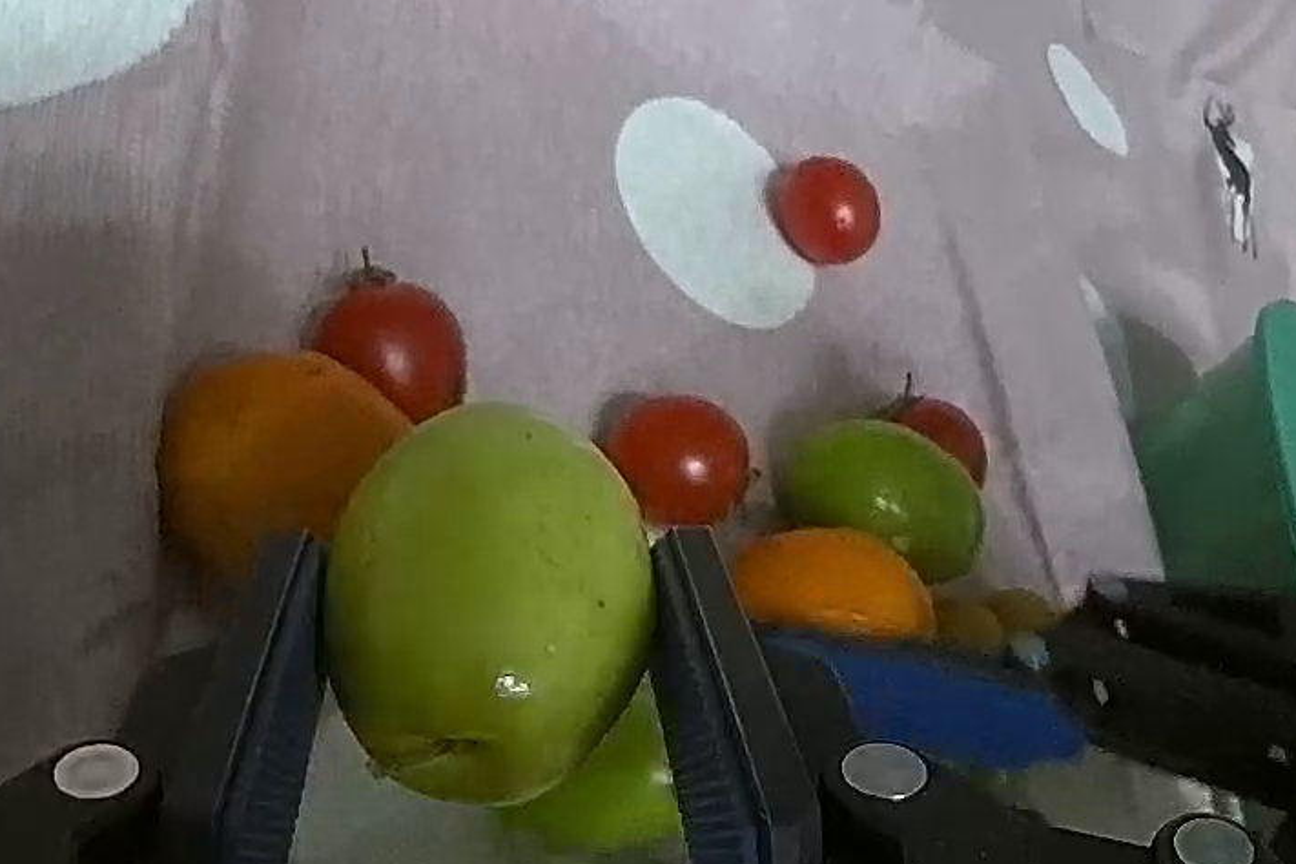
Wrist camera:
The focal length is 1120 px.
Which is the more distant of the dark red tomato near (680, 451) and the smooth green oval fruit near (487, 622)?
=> The dark red tomato.
